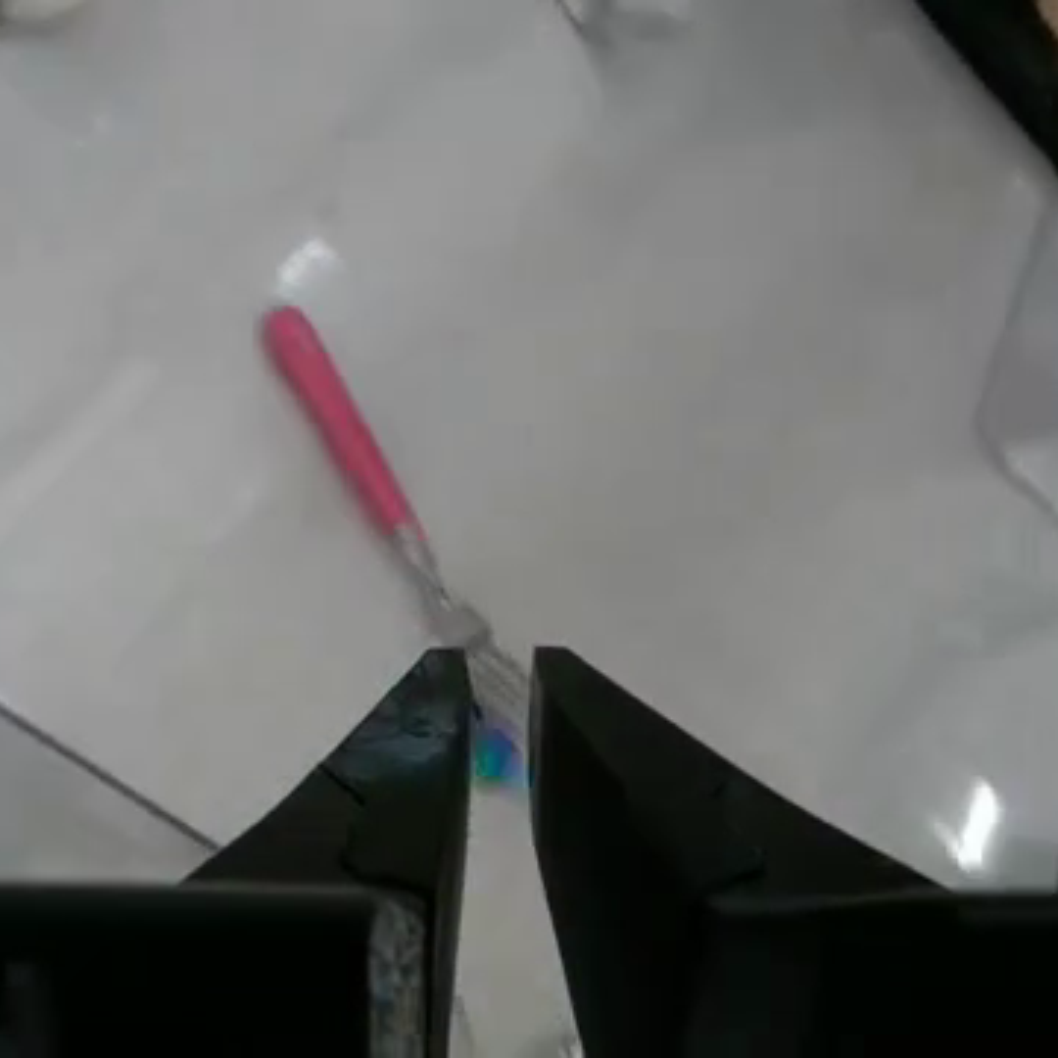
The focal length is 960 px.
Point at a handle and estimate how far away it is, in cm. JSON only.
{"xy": [292, 342], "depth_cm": 36.2}
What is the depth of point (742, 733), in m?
0.421
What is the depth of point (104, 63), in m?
0.361
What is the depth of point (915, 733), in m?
0.466
